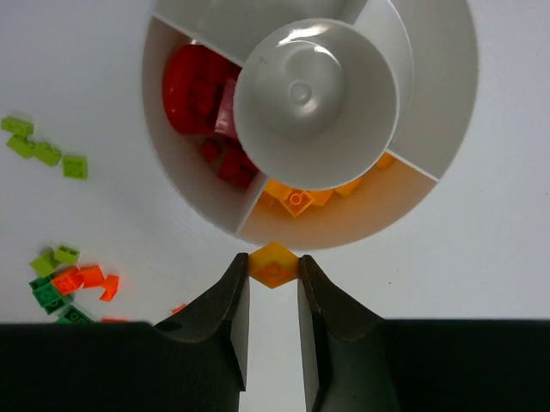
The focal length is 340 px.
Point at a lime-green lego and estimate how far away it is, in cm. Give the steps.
Pixel: (75, 166)
Endpoints: (74, 156), (74, 178)
Size in pixels = 178 - 156 = 22 px
Actual size ≈ 1.7 cm
Distance = focal length × actual size / size in pixels = 340 × 1.7 / 22 = 26.3 cm
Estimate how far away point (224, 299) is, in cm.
9.3
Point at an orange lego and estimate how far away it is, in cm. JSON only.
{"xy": [298, 201], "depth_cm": 19.9}
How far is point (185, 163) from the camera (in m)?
0.181
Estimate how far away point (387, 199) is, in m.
0.189
